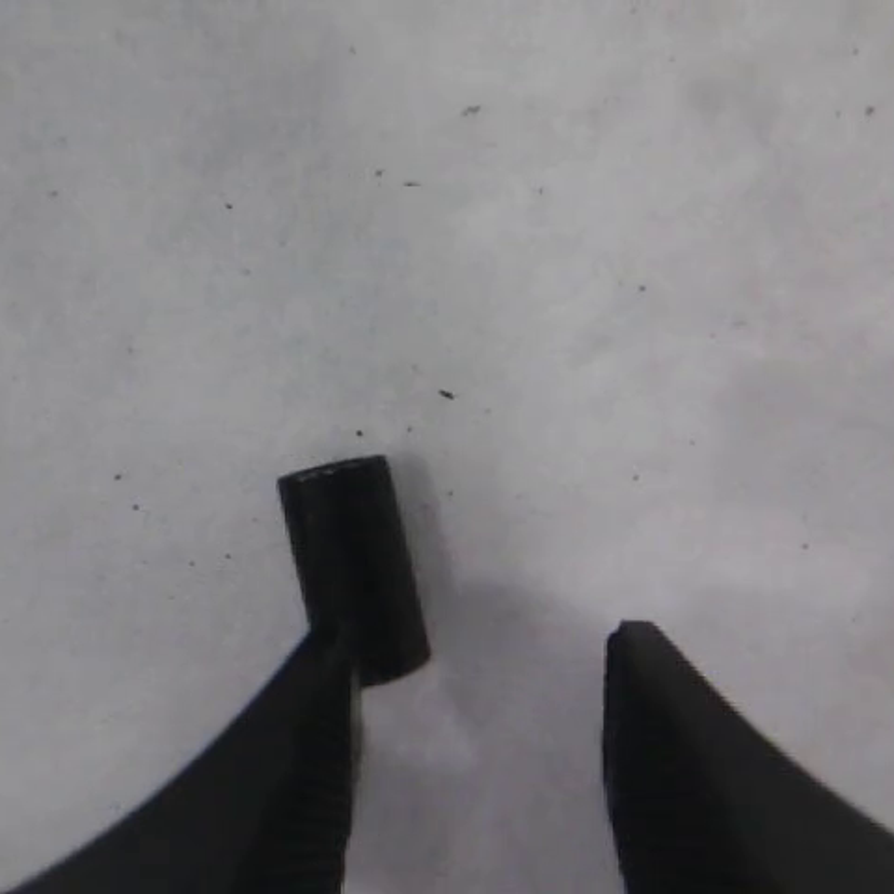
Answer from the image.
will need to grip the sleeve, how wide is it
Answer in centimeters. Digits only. 1.7
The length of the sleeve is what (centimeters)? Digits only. 3.5
